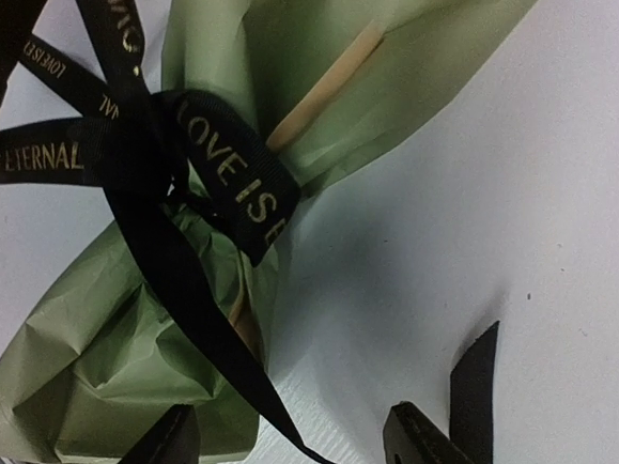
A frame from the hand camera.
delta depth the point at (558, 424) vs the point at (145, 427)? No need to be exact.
My estimate is 1 in.
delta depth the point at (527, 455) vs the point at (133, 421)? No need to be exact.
My estimate is 1 in.
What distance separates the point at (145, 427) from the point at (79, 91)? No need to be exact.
My estimate is 8 in.
